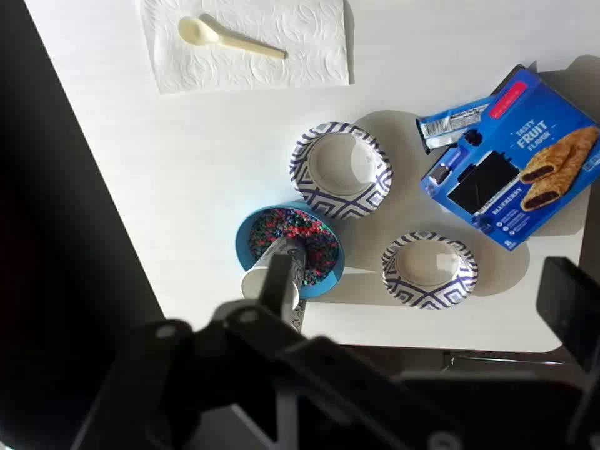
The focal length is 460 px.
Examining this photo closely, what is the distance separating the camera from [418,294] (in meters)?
0.742

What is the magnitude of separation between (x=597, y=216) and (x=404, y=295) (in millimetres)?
974

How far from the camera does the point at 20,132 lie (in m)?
1.150

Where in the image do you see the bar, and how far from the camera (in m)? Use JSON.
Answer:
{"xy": [453, 124], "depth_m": 0.580}

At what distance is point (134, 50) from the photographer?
0.669 m

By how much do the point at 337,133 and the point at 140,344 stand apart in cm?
56.7

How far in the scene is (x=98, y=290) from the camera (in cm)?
141.9

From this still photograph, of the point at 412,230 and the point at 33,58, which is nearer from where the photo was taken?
the point at 412,230

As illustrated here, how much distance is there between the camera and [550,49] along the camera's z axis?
1.731 feet

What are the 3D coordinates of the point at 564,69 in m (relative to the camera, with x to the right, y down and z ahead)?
(0.318, -0.187, 0.534)

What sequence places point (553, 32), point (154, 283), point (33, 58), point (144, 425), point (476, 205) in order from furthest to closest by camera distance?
point (33, 58) → point (154, 283) → point (476, 205) → point (553, 32) → point (144, 425)

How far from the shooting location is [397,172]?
66.2 centimetres

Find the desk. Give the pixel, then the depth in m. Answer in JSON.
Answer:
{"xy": [207, 169], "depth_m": 0.744}

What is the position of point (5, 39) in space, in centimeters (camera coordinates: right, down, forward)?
(-63.8, -40.5, 104.2)

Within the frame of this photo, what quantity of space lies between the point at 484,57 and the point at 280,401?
0.563 m

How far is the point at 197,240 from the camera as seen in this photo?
82.9cm

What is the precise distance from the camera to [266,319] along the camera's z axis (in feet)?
0.379

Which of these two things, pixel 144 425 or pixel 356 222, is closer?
pixel 144 425

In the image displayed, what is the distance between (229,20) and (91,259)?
967 millimetres

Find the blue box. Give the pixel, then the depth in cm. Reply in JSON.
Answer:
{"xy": [519, 159], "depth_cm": 56.3}
